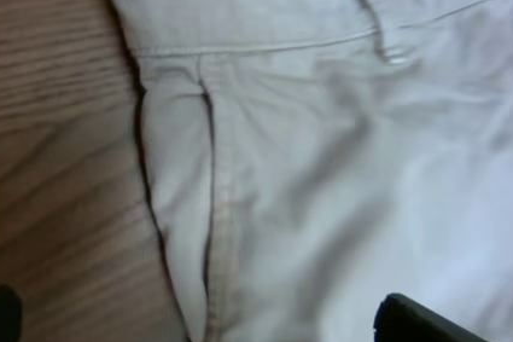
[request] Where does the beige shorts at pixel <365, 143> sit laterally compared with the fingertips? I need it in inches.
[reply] 3.4 to the right
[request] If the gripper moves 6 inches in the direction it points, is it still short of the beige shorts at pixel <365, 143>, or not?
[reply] No.
